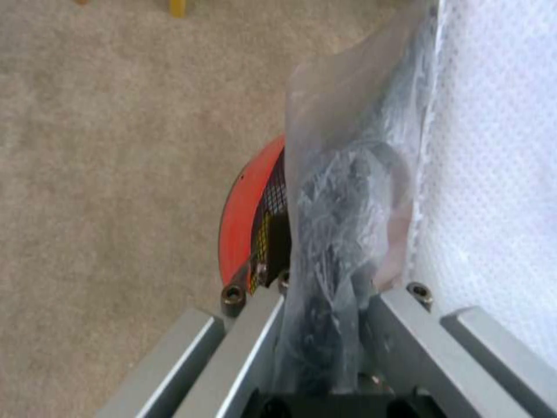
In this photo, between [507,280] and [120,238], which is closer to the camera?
[507,280]

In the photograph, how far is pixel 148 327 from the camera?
0.364m

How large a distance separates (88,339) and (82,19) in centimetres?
39.9

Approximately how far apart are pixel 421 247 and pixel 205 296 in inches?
12.60

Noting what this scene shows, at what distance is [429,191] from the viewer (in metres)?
0.123

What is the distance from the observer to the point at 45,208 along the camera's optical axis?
0.376 m

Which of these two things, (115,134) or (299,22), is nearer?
(115,134)

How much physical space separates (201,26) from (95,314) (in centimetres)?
41.2

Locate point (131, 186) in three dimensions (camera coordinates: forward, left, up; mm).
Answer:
(414, 212, 24)

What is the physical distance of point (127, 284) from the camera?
373 millimetres

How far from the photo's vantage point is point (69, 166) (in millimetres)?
400

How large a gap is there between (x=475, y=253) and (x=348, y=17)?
2.109ft

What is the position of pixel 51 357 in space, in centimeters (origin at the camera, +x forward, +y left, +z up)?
(33.0, 26.3, -13.1)

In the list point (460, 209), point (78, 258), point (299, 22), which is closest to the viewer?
point (460, 209)

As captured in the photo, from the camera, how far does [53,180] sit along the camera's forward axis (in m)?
0.390

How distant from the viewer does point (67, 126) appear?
417mm

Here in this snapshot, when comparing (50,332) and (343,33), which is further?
(343,33)

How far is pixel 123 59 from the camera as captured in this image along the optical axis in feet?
1.560

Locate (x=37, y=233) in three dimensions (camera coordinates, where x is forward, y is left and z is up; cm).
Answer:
(36.5, 30.9, -2.4)

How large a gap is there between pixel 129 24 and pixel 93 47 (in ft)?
0.229

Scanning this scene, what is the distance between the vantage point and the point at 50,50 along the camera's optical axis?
1.471ft

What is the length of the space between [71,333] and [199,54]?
1.264ft

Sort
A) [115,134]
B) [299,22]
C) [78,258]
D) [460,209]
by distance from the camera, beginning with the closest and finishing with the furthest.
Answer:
1. [460,209]
2. [78,258]
3. [115,134]
4. [299,22]
